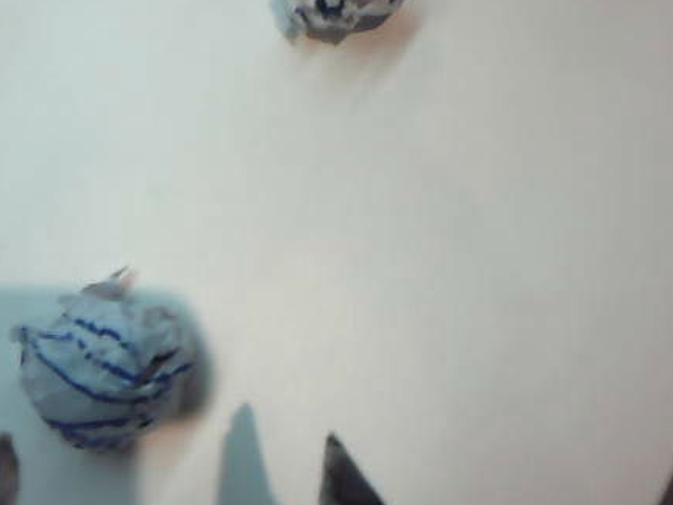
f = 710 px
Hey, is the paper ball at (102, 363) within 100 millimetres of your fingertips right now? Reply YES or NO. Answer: YES.
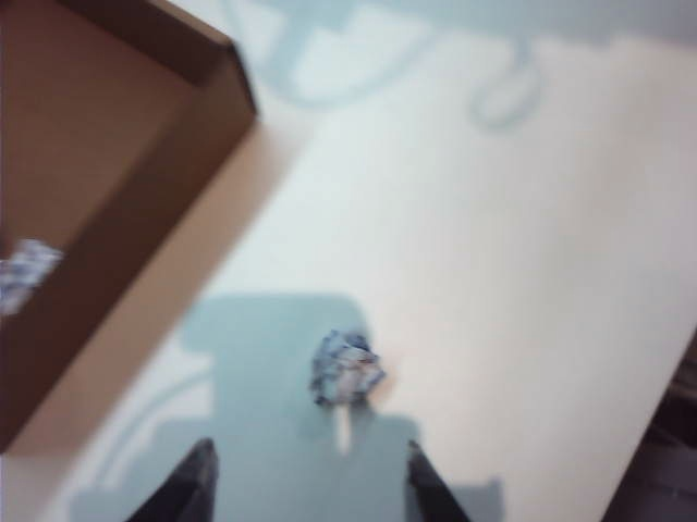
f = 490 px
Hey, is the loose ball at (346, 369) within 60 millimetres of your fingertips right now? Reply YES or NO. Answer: NO.
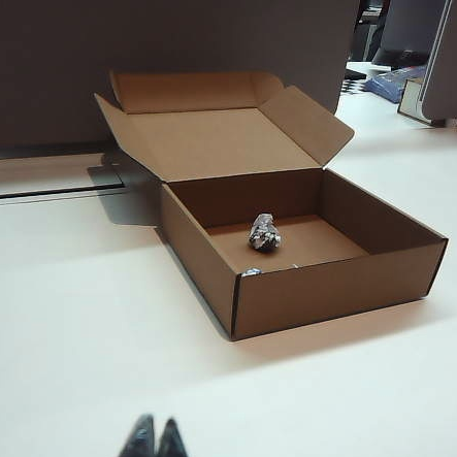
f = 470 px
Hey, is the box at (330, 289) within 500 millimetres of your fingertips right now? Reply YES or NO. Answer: YES.
